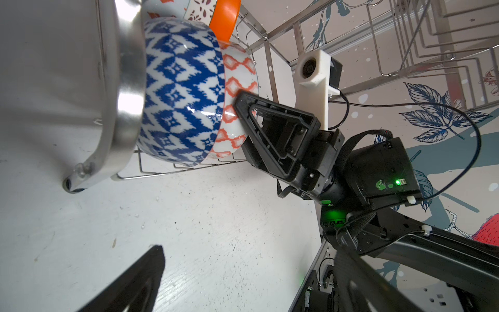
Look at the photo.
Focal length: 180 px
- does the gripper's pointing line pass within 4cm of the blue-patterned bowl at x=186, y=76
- no
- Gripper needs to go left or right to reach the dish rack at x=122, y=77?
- left
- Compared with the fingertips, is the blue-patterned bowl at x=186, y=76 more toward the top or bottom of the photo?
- top
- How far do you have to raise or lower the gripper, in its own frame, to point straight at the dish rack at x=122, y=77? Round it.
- 8cm up
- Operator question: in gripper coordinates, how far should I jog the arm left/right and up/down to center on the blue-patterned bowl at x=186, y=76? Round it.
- 4cm left, then 8cm up
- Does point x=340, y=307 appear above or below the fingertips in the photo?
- below
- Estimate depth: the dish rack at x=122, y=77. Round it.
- approximately 7cm
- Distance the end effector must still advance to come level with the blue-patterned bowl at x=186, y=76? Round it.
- approximately 5cm
